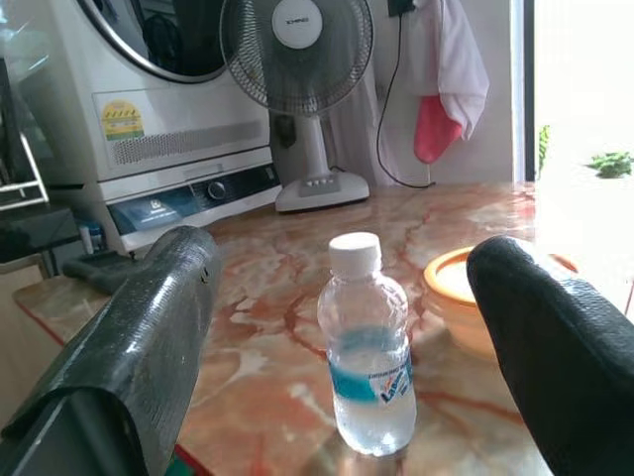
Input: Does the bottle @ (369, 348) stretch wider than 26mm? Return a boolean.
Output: true
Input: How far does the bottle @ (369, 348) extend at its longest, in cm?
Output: 13.9cm
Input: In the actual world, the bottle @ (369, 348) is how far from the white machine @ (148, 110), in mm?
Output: 976mm
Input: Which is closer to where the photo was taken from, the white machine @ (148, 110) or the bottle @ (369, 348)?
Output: the bottle
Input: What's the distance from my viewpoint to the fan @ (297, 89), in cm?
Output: 97.0cm
